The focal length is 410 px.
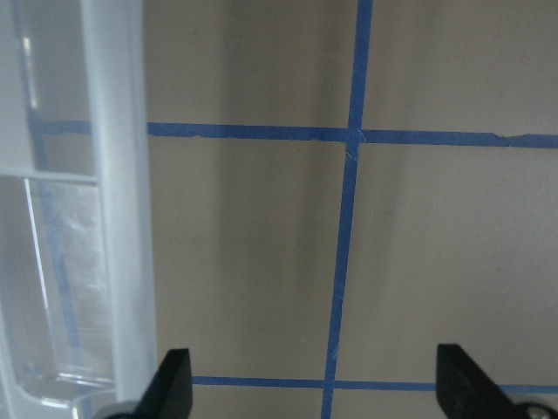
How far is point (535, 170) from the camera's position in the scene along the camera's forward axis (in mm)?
308

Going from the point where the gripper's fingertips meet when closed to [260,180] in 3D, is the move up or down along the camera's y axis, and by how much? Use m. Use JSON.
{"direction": "up", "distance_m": 0.080}

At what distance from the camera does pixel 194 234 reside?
332mm

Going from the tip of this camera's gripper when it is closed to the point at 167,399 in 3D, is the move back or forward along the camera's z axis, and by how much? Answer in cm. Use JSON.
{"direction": "back", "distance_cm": 4.5}

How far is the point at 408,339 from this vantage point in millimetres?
368

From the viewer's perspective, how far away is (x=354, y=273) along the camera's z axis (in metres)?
0.344

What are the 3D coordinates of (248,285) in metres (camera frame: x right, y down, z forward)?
(-0.028, 0.066, 0.350)

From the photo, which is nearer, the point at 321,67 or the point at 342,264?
the point at 321,67

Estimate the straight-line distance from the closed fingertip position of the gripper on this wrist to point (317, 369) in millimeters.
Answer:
242

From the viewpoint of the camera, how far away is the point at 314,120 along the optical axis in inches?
11.67

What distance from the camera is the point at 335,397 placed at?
1.297 feet

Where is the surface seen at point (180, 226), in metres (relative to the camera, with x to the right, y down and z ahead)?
(-0.082, 0.014, 0.329)

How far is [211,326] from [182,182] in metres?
0.137

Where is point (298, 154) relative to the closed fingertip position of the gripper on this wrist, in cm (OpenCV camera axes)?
(0.2, -9.9, 14.6)

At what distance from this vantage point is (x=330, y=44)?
10.91 inches

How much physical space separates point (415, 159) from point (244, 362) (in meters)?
0.239

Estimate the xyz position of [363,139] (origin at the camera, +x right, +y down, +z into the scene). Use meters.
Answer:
(0.061, -0.052, 0.301)

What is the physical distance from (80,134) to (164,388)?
0.243 m

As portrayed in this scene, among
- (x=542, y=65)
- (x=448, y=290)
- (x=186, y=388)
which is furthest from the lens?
(x=448, y=290)

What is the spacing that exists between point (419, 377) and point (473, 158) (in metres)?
0.214

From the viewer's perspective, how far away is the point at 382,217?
32.4 centimetres

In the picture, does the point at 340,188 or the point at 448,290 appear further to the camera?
the point at 448,290

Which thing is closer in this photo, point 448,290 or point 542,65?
point 542,65

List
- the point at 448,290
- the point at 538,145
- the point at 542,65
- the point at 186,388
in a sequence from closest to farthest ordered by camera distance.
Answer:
the point at 186,388, the point at 542,65, the point at 538,145, the point at 448,290

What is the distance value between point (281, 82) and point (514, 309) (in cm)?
27.9

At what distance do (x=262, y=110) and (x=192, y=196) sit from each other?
0.088 metres

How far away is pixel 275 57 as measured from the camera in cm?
28.1
